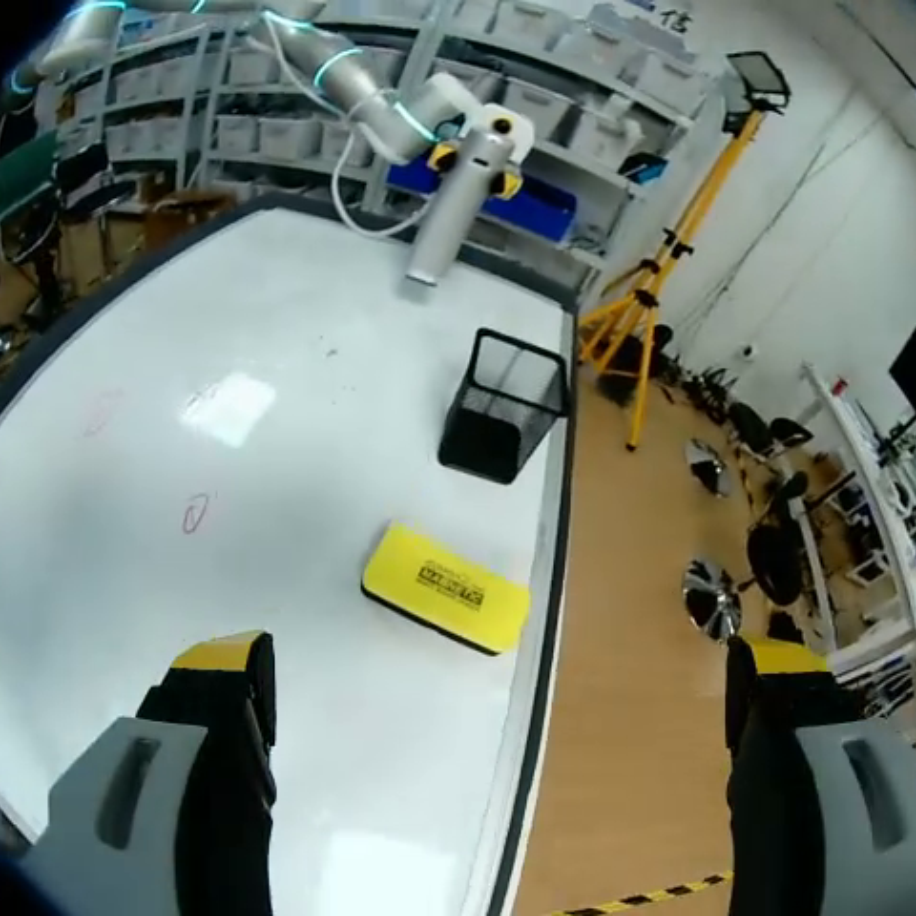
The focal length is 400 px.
Q1. Measure longest side of the holder. [mm]
A1. 122mm

Q2. Would the holder go between two walls 40mm apart?
A2. No

Q3. Let me know the depth of the eraser. [mm]
A3. 250mm

Q4. How far apart are the eraser at (447, 590) and the holder at (504, 405) in real space, point to point? [mm]
A4. 134mm

Q5. Depth reading at the holder? [mm]
A5. 286mm

